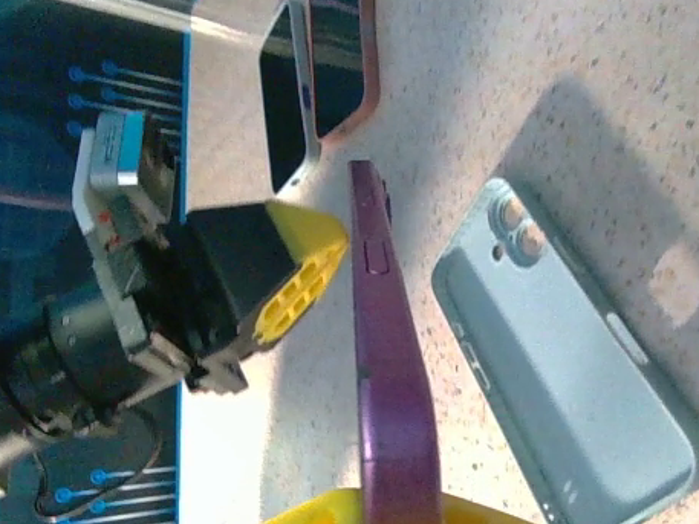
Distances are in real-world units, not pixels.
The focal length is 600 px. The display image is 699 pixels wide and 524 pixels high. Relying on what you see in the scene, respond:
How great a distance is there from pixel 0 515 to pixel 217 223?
2.137ft

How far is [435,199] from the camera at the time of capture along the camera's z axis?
1.055 feet

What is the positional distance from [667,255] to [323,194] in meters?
0.277

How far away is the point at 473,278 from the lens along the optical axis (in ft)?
0.945

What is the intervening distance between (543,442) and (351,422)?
0.543 feet

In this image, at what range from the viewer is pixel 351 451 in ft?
1.245

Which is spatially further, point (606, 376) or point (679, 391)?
point (606, 376)

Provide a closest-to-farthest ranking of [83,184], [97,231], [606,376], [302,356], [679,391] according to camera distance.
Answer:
1. [679,391]
2. [606,376]
3. [97,231]
4. [83,184]
5. [302,356]

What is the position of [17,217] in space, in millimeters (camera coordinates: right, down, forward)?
(-408, -54, 767)

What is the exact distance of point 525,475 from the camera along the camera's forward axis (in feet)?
0.783

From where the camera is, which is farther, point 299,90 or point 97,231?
point 299,90

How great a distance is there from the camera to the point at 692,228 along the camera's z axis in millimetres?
193

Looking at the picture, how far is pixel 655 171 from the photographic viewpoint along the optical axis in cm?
20.7

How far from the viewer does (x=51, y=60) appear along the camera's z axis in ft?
2.660

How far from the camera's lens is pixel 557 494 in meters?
0.231

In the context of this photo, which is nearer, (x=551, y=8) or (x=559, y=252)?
(x=559, y=252)

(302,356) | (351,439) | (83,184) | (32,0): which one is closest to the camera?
(83,184)

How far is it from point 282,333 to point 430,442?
0.230 meters

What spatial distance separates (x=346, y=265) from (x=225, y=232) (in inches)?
5.93

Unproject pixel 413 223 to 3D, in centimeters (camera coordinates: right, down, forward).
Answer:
(3.6, -2.1, 33.8)

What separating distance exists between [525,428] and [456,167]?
13.5 cm

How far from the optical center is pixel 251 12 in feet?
2.037

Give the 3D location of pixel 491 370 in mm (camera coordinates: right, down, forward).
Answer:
(66, 50, 270)
